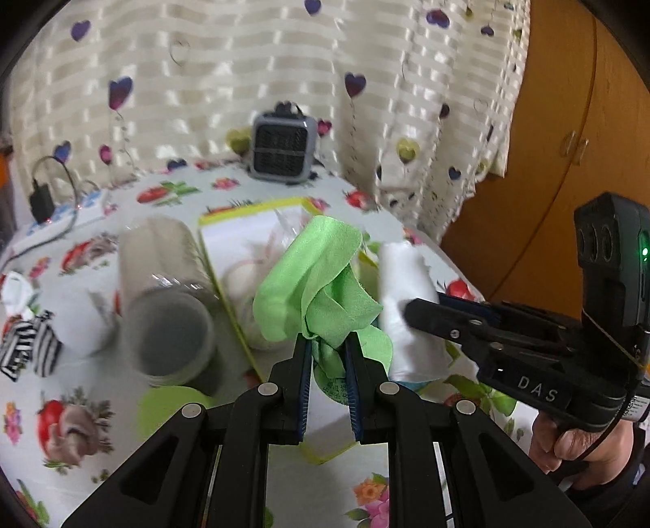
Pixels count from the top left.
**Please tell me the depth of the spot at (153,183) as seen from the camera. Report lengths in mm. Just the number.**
390

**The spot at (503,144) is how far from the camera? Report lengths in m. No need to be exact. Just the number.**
0.62

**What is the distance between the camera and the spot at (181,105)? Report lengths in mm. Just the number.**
339

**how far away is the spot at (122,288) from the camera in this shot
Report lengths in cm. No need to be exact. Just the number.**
16

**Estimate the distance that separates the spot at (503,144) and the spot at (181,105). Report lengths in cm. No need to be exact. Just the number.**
95

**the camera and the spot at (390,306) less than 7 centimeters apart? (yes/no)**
no

